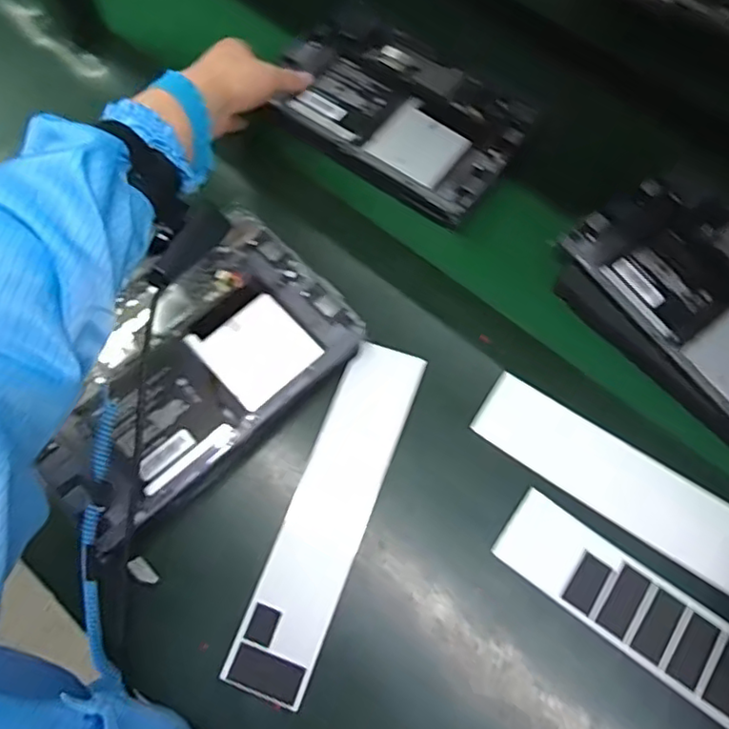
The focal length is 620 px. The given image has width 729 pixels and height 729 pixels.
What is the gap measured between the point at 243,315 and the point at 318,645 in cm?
25.6

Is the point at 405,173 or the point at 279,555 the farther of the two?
the point at 405,173

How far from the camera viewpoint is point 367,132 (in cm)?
59.5

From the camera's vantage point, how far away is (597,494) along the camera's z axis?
0.48 metres

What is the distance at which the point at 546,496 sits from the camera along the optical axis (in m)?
0.47

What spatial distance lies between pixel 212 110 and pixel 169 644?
392mm

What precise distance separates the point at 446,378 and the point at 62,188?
0.31m

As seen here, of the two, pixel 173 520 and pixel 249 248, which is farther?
pixel 249 248

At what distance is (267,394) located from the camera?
48.6cm

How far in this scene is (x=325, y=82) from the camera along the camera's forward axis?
23.84 inches

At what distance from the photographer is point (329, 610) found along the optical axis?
45.2cm

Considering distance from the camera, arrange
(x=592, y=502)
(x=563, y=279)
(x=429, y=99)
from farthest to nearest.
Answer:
(x=429, y=99)
(x=563, y=279)
(x=592, y=502)

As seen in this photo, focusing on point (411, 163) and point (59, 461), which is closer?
point (59, 461)

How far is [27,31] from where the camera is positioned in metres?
0.65

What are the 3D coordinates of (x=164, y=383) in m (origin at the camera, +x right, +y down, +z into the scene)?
(-0.155, 0.014, 0.488)

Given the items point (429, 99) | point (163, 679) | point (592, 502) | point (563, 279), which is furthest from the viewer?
point (429, 99)

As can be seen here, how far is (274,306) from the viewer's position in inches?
20.32

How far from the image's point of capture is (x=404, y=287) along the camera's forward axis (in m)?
0.54

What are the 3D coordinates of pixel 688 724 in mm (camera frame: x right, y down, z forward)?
(219, 243, 426)

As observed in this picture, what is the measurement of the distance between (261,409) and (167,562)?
13.1 centimetres

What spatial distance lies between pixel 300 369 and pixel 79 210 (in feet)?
0.67

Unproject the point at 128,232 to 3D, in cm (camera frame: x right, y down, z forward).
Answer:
(-14.9, -8.4, 39.2)

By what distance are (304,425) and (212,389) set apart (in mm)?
77
